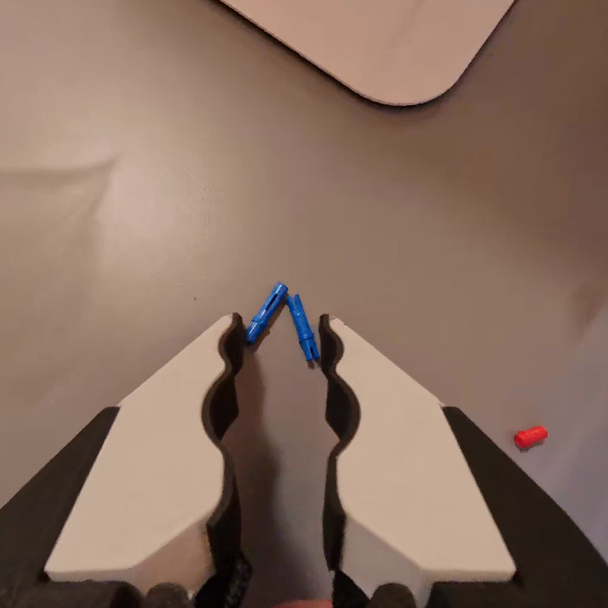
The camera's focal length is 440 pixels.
**Question:** Is point (411, 588) less than 1 inch from the camera?
[A] Yes
[B] No
**Answer:** [B] No

**Question:** When you look at this picture and think about how far things are from the camera, which would you say is nearer, point (99, 499) or point (265, 411)?
[A] point (265, 411)
[B] point (99, 499)
**Answer:** [B] point (99, 499)

**Question:** Identify whichever of point (557, 145) and point (193, 229) lies farther from the camera.
[A] point (193, 229)
[B] point (557, 145)
**Answer:** [B] point (557, 145)

**Question:** Kindly provide the distance between point (411, 588) and point (557, 145).
[A] 7.3 inches
[B] 1.8 inches
[C] 3.6 inches
**Answer:** [A] 7.3 inches

**Question:** What's the depth of point (24, 534) in this frame?
[A] 5.2 inches
[B] 2.4 inches
[C] 0.5 inches
[D] 1.1 inches
**Answer:** [B] 2.4 inches

**Question:** Can you measure point (193, 229) to point (265, 411)?
[A] 2.8 inches
[B] 4.5 inches
**Answer:** [A] 2.8 inches

**Question:** Report the depth value at point (334, 1).
[A] 16.0 inches
[B] 7.5 inches
[C] 34.0 inches
**Answer:** [B] 7.5 inches

